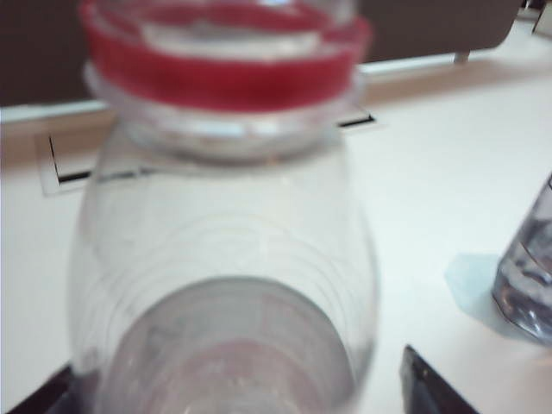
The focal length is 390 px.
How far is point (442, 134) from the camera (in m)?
0.503
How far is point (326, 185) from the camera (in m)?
0.396
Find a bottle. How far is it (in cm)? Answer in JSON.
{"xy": [222, 276], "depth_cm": 29.4}
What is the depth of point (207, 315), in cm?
25.8
